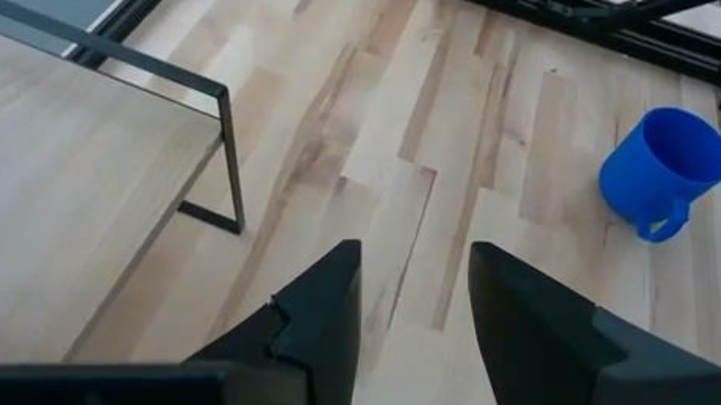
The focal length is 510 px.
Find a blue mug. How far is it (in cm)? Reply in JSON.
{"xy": [685, 139], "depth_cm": 48.8}
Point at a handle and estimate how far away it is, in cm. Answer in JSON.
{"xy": [654, 233], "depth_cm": 46.8}
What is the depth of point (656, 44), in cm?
65.3
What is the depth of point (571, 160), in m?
0.545
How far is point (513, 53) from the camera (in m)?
0.626
